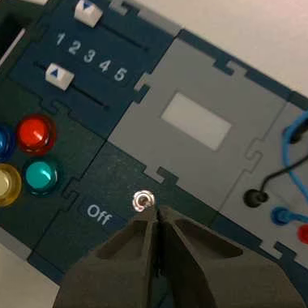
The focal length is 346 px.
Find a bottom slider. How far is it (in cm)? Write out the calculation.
Location: (57, 76)
Opposite edges: (46, 69), (70, 83)
Apparent size = √((70 − 46)² + (83 − 69)²) = 28 px
True size ≈ 2.0 cm
Depth = focal length × true size / apparent size = 346 × 2.0 / 28 = 24.7 cm
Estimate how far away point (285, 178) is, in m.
0.250
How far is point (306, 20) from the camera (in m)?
0.358
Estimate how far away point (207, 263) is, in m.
0.085
